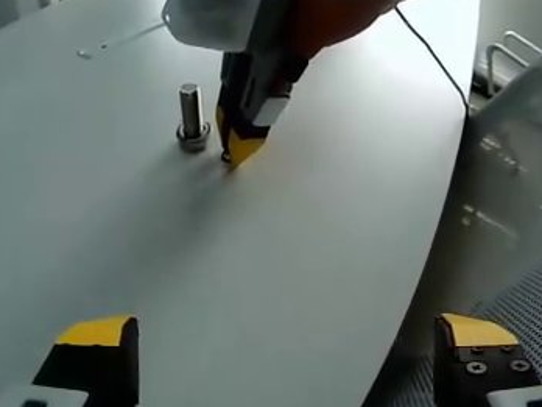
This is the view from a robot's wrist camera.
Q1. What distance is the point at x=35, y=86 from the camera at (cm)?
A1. 40.5 centimeters from the camera.

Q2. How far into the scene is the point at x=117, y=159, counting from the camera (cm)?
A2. I'd say 31.0 centimeters.

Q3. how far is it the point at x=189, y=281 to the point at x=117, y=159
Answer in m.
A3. That's roughly 0.159 meters.

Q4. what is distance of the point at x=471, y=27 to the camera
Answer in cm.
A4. 80.0 centimeters from the camera.

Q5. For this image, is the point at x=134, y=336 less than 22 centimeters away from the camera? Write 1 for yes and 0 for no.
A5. 1

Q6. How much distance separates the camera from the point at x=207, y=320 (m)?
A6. Approximately 0.216 meters.

